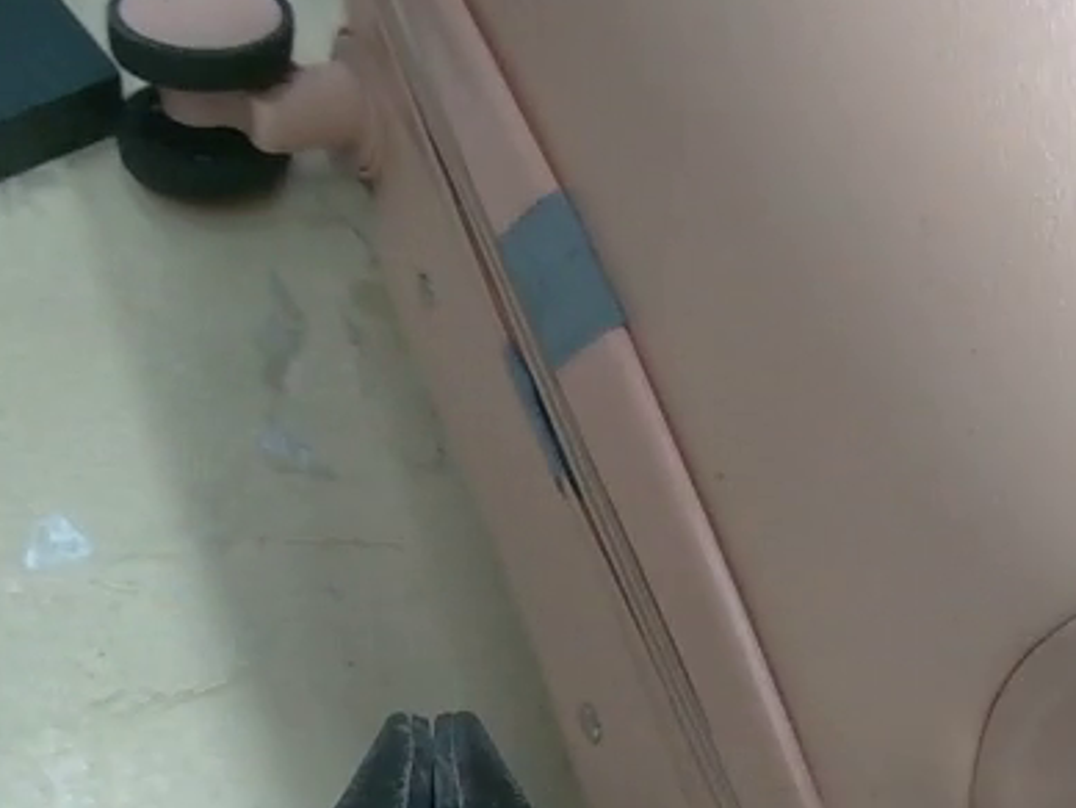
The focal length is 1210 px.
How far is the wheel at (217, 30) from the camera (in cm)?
33.9
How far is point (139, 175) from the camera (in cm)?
36.9
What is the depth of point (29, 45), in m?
0.361
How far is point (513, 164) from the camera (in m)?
0.235
